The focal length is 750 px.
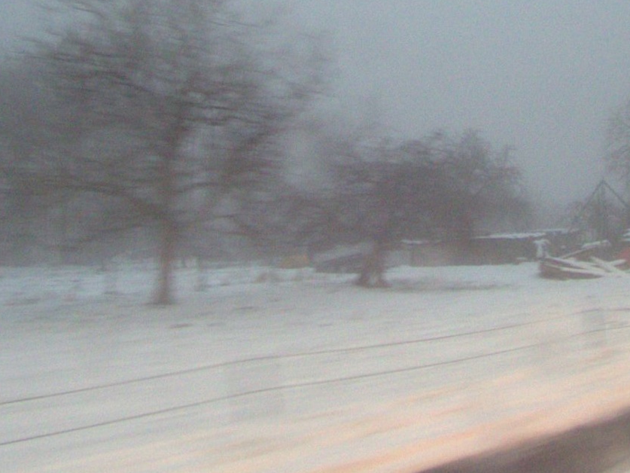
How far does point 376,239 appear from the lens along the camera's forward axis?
24.4m

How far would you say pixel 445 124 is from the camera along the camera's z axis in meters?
24.7

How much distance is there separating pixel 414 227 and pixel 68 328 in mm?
16193

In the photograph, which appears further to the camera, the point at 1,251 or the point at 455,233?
the point at 455,233

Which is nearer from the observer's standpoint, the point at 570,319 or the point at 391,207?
the point at 570,319

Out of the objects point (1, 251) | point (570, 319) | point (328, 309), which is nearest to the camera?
point (570, 319)

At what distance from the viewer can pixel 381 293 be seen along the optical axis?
2029 centimetres

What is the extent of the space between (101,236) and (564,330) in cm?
1354

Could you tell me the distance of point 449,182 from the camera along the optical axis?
24.3 meters

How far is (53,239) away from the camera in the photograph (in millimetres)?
15891

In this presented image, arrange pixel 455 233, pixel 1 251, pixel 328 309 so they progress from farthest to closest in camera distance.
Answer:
pixel 455 233, pixel 1 251, pixel 328 309

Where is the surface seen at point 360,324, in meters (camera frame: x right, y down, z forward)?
(0.73, 1.33, 11.75)

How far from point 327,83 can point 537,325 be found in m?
9.19

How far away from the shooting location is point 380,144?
73.8 feet

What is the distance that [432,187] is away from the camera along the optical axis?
22.9 m

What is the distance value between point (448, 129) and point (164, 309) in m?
11.9

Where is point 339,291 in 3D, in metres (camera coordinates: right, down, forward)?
(0.75, 1.50, 21.34)

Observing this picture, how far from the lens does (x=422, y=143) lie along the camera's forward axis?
2470cm

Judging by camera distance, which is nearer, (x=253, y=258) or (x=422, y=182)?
(x=253, y=258)

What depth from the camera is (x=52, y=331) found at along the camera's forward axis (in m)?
13.5

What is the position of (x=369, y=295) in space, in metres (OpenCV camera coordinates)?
(1.46, 1.48, 19.72)

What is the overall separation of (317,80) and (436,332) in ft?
30.5

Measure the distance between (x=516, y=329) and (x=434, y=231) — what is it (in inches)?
607
